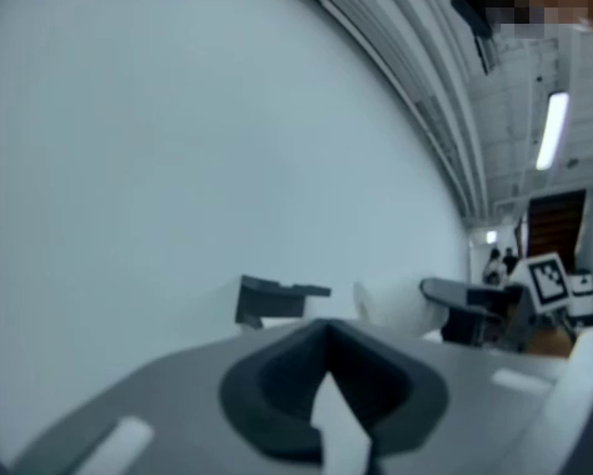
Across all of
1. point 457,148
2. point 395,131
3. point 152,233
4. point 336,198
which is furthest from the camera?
point 457,148

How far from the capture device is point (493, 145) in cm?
140.1

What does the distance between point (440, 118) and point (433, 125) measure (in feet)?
0.36

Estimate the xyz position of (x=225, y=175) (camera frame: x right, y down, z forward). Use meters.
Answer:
(-0.150, -0.126, 0.375)

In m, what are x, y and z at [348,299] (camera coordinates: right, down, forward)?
(0.161, 0.197, 0.564)

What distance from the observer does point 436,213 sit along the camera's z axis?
4.630ft

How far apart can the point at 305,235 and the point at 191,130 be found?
1.163 ft

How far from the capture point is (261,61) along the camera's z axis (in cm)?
44.2

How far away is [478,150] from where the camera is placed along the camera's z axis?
1.25 meters

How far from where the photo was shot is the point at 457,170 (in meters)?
1.75

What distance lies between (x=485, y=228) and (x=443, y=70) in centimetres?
447.5

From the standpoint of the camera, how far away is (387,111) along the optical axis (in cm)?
97.5

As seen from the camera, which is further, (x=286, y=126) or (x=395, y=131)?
(x=395, y=131)

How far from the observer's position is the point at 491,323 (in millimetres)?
147

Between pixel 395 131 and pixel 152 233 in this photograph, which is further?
pixel 395 131

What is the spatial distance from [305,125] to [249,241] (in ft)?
1.30

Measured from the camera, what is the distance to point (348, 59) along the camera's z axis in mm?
772
